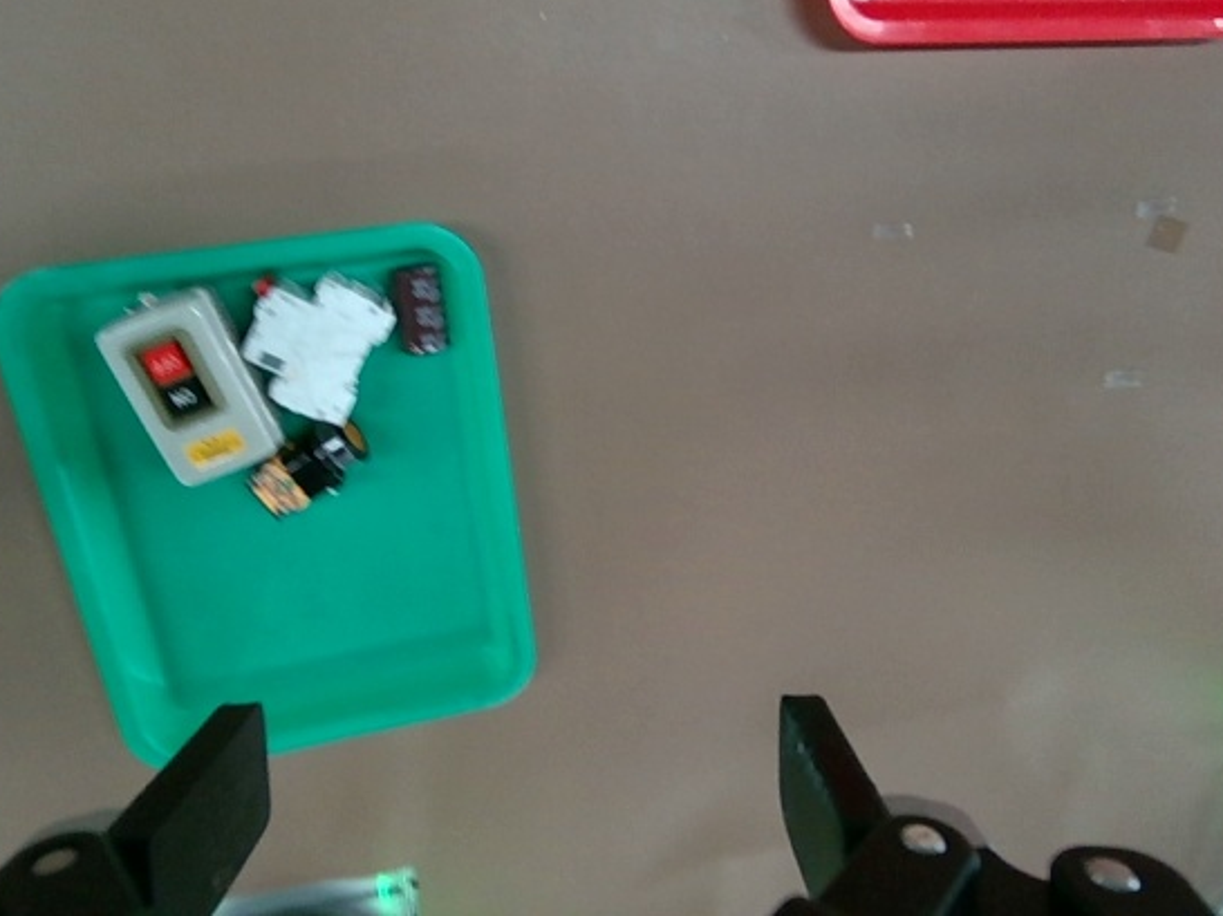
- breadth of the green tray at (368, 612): 0.26 m.
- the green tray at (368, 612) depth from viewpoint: 0.58 m.
